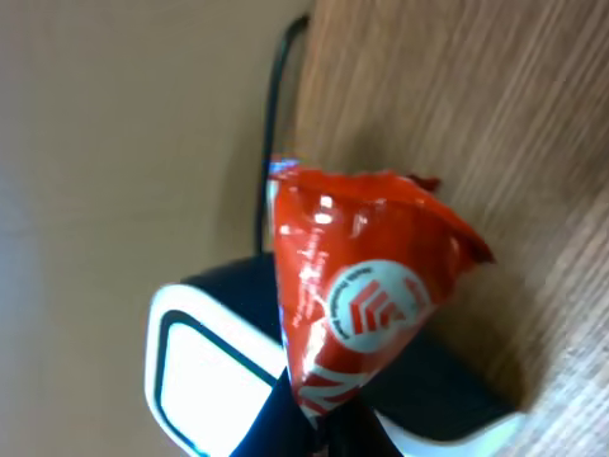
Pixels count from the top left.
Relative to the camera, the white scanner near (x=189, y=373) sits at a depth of 161 mm.
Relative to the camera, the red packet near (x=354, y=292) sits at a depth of 61 mm.
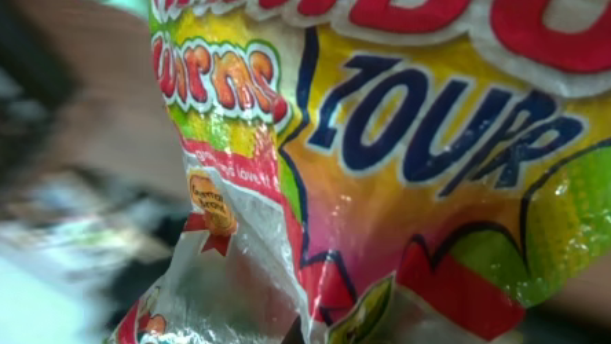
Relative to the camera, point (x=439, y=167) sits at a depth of 68 mm.
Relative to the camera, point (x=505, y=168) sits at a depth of 68 mm.
